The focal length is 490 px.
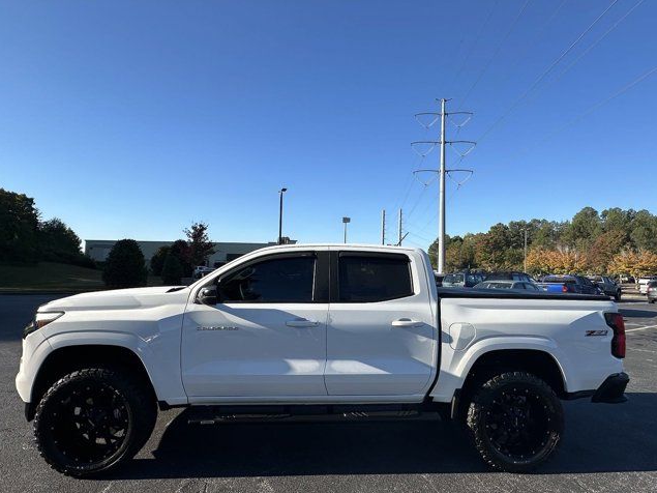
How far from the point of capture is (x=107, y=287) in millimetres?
27201

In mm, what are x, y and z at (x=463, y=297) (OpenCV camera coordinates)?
(1211, 462, 4422)

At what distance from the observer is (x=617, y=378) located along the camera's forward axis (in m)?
4.28

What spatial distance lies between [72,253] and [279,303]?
7715cm

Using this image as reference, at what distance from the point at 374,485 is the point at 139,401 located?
2.01 m

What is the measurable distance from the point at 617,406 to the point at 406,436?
3173 mm

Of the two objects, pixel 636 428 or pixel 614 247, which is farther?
pixel 614 247

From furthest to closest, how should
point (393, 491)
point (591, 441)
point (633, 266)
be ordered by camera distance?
point (633, 266) > point (591, 441) > point (393, 491)

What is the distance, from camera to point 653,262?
6038 cm

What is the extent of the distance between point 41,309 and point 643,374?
8.94 metres

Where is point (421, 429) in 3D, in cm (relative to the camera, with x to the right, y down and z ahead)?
(101, 199, 534)

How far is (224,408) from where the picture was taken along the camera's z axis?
4.11 meters

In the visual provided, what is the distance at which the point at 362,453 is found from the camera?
4.61 meters

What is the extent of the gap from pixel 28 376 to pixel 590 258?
77.8 m

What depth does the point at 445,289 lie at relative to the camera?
4899mm

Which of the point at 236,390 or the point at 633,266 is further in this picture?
the point at 633,266

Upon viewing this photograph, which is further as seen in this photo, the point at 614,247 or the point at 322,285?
the point at 614,247

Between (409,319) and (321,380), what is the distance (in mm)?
900

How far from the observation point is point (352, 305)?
4218 mm

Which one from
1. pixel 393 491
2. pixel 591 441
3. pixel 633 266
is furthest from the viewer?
pixel 633 266

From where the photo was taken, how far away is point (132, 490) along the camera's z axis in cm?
376

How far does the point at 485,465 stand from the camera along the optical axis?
4.30 metres

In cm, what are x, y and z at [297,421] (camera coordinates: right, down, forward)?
(-26, 146, 409)
